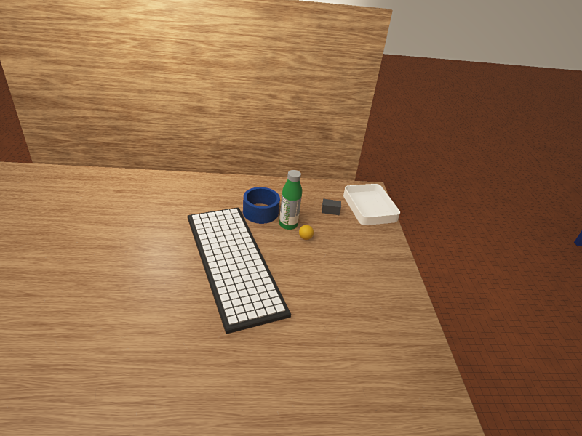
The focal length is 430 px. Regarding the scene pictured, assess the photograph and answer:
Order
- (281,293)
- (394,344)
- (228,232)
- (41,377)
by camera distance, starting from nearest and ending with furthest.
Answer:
(41,377)
(394,344)
(281,293)
(228,232)

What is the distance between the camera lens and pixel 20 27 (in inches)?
49.79

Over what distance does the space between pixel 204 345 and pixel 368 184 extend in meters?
0.657

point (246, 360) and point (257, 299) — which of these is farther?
point (257, 299)

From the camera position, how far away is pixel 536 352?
189.9 centimetres

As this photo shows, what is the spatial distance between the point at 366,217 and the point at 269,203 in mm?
252

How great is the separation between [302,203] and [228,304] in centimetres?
40.7

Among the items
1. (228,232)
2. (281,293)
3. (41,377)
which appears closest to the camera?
(41,377)

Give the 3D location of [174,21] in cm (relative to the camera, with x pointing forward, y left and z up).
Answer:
(127.6, 34.8, 58.9)

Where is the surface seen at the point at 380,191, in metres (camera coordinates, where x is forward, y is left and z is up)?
(1.205, -0.252, 0.075)

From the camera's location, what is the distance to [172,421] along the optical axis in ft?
2.155

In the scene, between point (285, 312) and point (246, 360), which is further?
point (285, 312)

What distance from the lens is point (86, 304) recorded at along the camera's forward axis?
81.5 cm

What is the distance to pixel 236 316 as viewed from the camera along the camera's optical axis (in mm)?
809

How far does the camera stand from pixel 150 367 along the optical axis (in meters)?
0.724

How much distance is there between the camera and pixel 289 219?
1029mm

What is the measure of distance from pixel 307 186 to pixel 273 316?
48.9 centimetres

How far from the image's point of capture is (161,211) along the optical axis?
1060 mm

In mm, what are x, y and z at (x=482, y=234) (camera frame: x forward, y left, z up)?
(2553, -1149, -98)

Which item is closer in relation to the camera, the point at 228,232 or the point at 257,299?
the point at 257,299

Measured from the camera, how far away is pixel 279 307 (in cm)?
83.2

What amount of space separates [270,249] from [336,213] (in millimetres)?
226

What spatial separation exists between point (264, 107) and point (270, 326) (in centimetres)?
87.3
